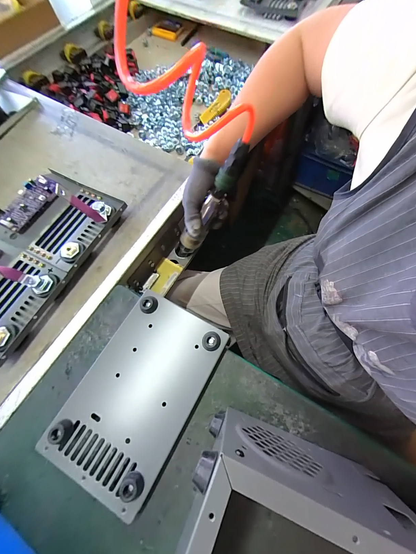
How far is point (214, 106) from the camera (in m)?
0.61
